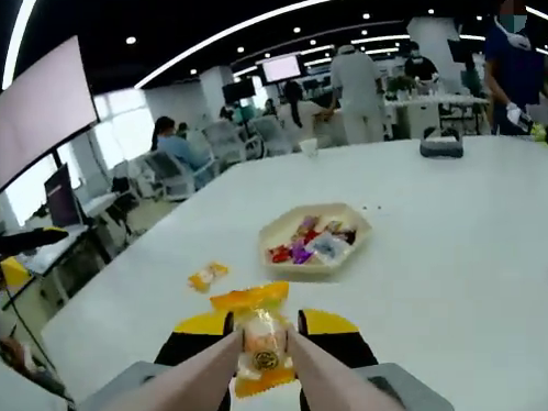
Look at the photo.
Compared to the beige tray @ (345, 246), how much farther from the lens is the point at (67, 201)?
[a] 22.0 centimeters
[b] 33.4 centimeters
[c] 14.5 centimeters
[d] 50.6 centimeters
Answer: [a]
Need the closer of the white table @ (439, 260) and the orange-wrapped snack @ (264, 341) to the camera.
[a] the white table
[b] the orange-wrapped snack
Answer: [b]
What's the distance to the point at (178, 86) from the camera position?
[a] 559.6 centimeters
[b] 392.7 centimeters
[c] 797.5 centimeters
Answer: [a]
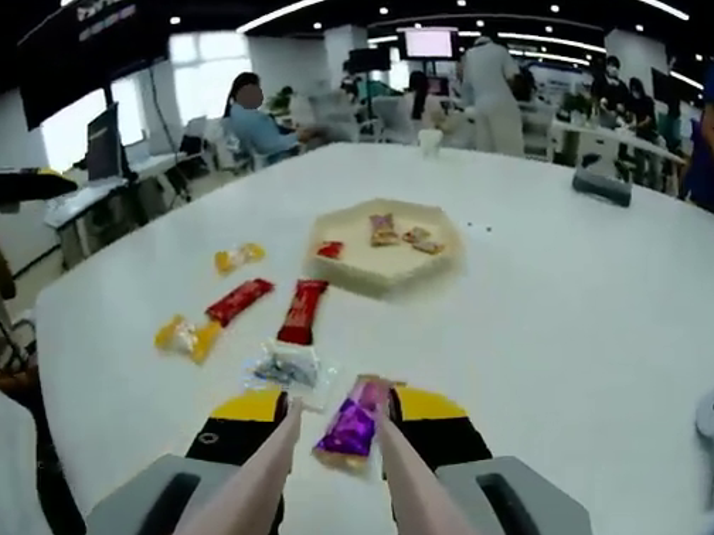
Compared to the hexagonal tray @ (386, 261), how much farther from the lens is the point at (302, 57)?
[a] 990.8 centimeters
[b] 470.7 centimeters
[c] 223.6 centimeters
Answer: [b]
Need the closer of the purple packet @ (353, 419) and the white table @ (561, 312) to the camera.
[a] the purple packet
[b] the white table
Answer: [a]
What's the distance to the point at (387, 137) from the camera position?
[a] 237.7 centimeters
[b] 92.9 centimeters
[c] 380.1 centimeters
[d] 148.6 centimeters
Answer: [a]
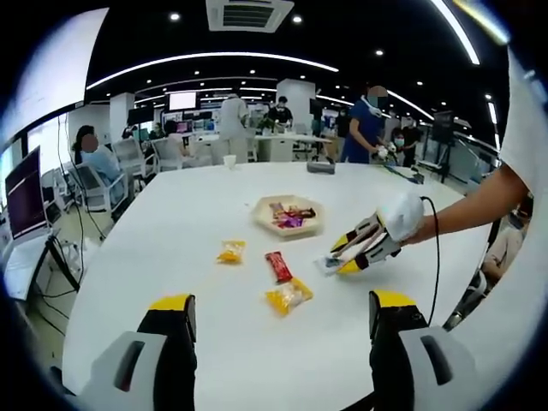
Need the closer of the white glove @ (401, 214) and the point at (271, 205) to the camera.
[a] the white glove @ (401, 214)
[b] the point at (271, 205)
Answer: [a]
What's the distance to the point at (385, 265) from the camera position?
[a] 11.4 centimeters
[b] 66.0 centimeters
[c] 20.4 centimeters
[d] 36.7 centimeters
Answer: [d]
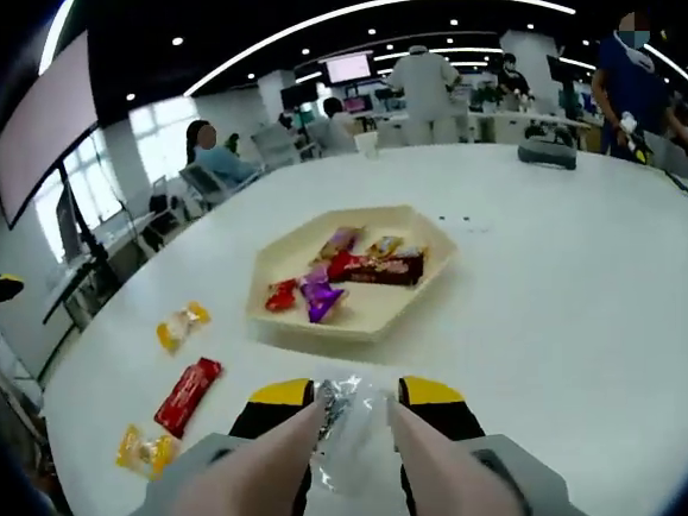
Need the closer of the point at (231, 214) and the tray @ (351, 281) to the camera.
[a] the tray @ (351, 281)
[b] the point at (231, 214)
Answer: [a]
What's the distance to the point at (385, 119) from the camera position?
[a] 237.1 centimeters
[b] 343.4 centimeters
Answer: [a]
